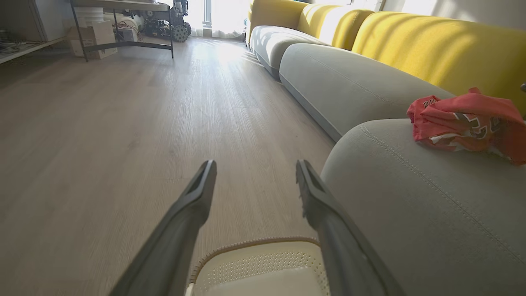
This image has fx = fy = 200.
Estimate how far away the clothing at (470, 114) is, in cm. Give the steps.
Physical size ≈ 12.9 cm
Endpoints: (463, 149), (476, 88)
Size in pixels = √((476 − 463)² + (149 − 88)²) = 62 px
Distance from the camera = focal length × physical size ÷ size in pixels = 200 × 12.9 ÷ 62 = 41.6 cm
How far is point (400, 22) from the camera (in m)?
1.303
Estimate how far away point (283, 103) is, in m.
1.477
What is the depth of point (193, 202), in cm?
9.3
